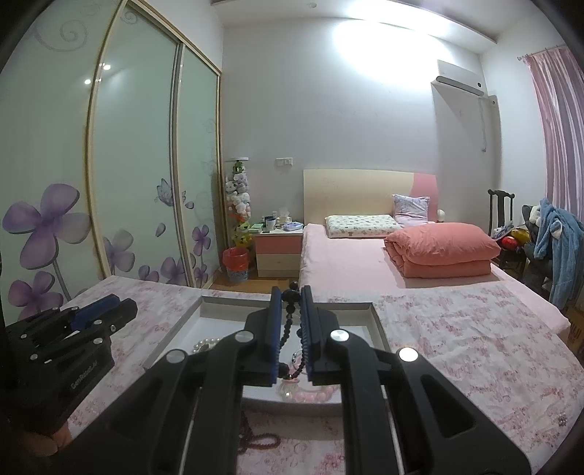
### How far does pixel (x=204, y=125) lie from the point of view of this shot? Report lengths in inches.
71.7 in.

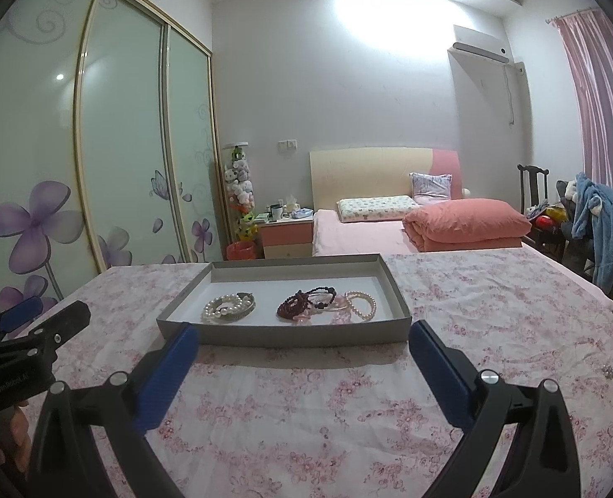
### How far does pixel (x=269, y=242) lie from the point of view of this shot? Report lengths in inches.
85.9 in.

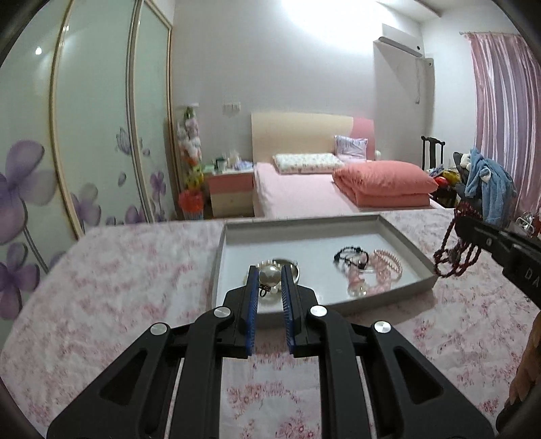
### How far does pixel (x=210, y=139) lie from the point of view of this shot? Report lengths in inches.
81.4 in.

